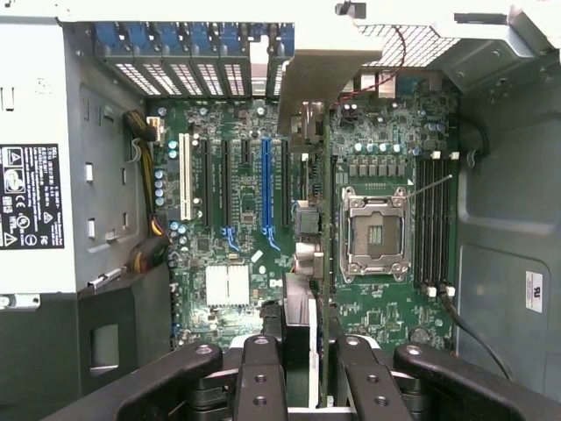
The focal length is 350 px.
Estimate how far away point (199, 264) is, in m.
0.362
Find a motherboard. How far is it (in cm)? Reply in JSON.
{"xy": [237, 196], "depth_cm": 36.0}
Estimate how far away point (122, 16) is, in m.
0.204
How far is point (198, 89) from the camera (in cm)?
32.5
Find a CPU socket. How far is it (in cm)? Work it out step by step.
Position in the image: (374, 230)
Endpoints: (374, 196), (374, 274)
Size in pixels = 274 - 196 = 78 px
Real size ≈ 8.3 cm
Depth = focal length × real size / size in pixels = 350 × 8.3 / 78 = 37.2 cm
